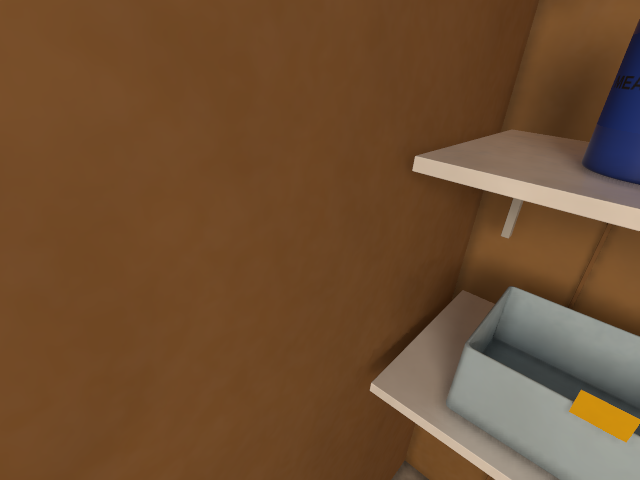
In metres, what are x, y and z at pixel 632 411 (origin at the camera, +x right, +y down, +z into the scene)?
(0.796, 0.437, 0.910)

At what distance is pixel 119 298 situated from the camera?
0.380m

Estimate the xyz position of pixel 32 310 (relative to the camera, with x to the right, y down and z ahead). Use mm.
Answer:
(-258, 63, 321)

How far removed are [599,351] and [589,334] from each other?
0.050m

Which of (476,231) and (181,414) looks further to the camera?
(476,231)

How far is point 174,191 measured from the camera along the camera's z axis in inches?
15.13

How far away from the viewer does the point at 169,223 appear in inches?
15.48

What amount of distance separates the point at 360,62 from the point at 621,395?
1.071 meters

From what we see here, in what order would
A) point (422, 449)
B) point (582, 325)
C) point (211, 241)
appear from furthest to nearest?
point (422, 449)
point (582, 325)
point (211, 241)

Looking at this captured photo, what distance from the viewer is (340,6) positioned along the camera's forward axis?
1.543ft

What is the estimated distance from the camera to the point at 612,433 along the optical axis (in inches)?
25.45

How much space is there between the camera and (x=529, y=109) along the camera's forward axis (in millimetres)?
1129

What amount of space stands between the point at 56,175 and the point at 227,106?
0.589 feet

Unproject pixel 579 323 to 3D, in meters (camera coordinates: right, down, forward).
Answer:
(0.692, 0.223, 0.953)

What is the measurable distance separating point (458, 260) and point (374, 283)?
0.651 metres

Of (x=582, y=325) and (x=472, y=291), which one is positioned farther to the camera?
(x=472, y=291)

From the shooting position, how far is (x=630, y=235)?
1.055 metres

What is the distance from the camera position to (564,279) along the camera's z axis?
1.205 m

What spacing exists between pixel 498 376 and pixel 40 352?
0.801 meters

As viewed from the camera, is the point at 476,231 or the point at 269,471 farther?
the point at 476,231

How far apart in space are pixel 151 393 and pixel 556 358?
106.2 centimetres

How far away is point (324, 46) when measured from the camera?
1.554ft

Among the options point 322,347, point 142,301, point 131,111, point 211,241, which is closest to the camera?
point 131,111
